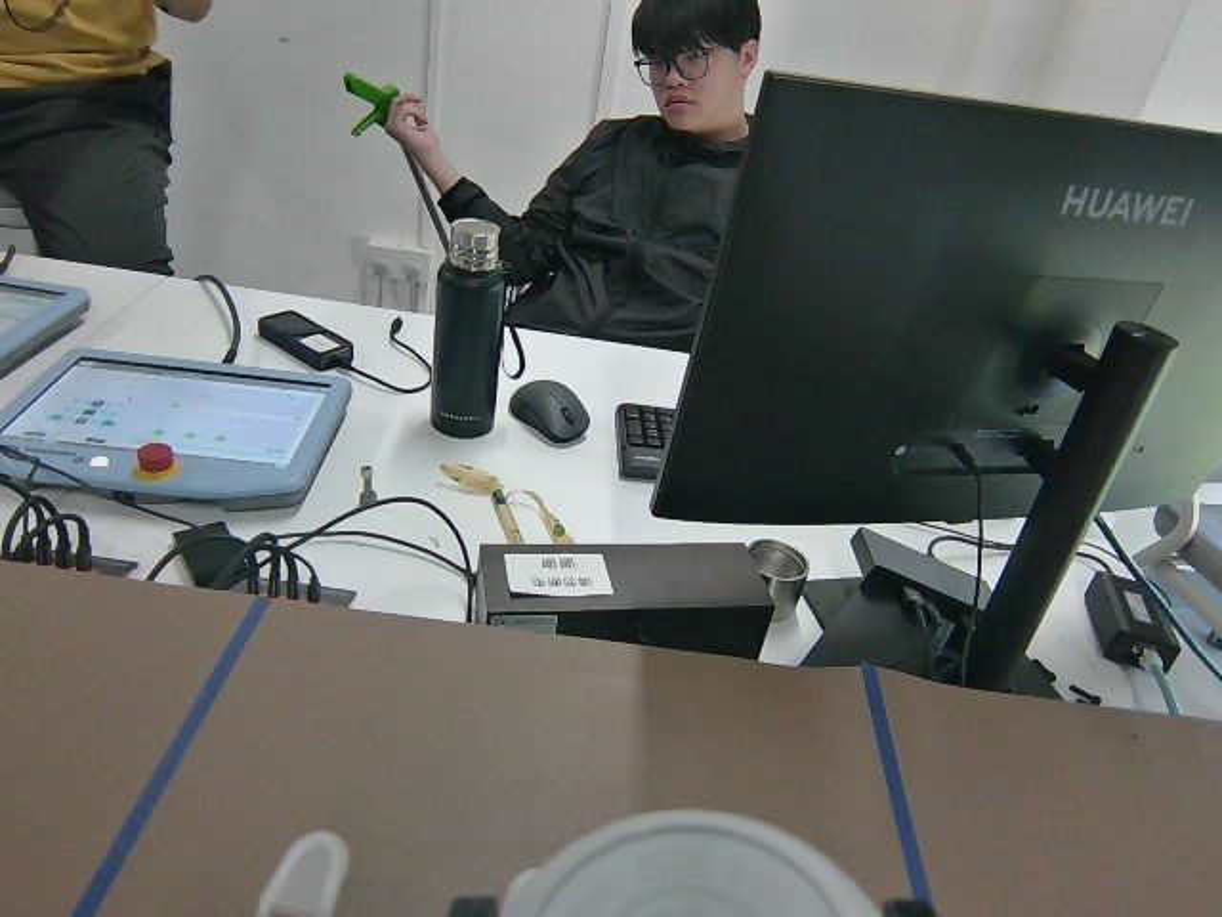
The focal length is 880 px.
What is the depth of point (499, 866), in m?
0.437
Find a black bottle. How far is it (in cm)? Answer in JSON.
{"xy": [464, 333], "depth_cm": 89.4}
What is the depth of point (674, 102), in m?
1.429
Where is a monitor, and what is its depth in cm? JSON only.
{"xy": [936, 258], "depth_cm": 55.9}
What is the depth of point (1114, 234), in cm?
57.9
